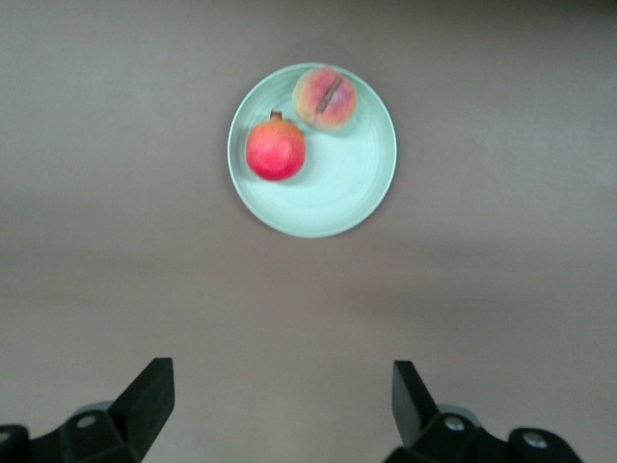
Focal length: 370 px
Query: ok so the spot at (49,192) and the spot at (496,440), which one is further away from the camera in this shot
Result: spot at (49,192)
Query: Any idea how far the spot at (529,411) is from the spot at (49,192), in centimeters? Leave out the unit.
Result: 82.1
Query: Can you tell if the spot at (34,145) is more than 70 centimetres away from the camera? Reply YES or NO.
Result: NO.
